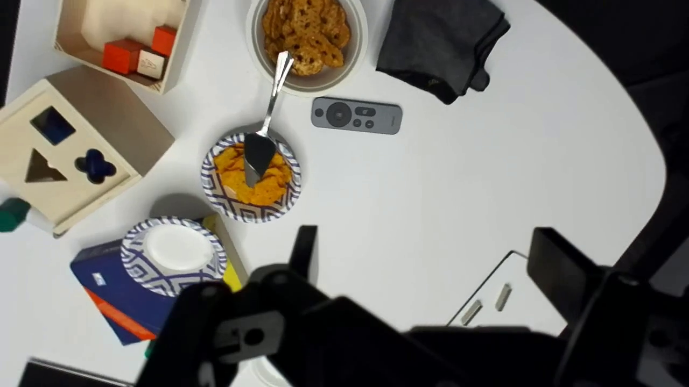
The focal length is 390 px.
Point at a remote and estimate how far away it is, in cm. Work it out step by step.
Position in the image: (357, 116)
Edge pixels: (311, 110), (401, 120)
Apparent size = √((401 - 311)² + (120 - 110)²) = 91 px
True size ≈ 14.0 cm
Depth = focal length × true size / apparent size = 390 × 14.0 / 91 = 60.0 cm
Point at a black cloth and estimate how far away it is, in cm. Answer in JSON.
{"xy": [439, 45], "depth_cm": 55.5}
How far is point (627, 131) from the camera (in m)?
0.68
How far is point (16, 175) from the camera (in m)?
0.47
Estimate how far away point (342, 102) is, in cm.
59.1
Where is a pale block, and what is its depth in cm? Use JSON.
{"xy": [151, 63], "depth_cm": 51.8}
